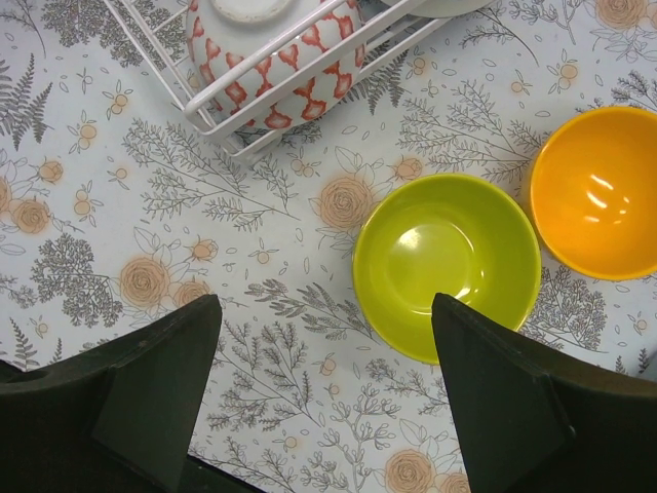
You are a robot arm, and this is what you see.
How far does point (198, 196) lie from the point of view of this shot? 31.8 centimeters.
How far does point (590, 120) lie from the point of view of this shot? 26.0 centimeters.
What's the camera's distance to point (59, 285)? 32.1 centimeters.
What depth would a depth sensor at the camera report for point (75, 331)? 32.1 centimeters.
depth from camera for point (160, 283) 32.0 centimeters.
